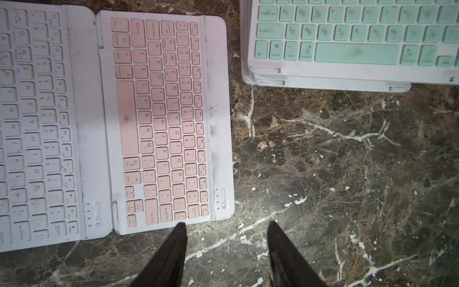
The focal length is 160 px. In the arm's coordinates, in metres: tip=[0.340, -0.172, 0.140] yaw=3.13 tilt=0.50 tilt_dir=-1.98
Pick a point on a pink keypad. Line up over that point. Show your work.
Pink keypad: pixel (168, 119)
Going straight down, the gripper lands at: (207, 179)
Gap right in the image ≈ -0.049 m
Gap up in the image ≈ 0.074 m
Image right, in the arm's axes = (cos(yaw), sin(yaw)) = (cos(3.13), sin(3.13)) = (-1.000, 0.012)
Image up, in the arm's axes = (-sin(yaw), cos(yaw)) = (-0.012, -1.000)
Move = gap right · image right + gap up · image up = -0.049 · (-1.000, 0.012) + 0.074 · (-0.012, -1.000) = (0.048, -0.075) m
Target = tip + move = (0.340, -0.172) + (0.048, -0.075) = (0.388, -0.247) m
Distance to move = √(0.048² + (-0.075)²) = 0.089 m
Lined up before moving (within 0.02 m)? 0.089 ≥ 0.02, so no
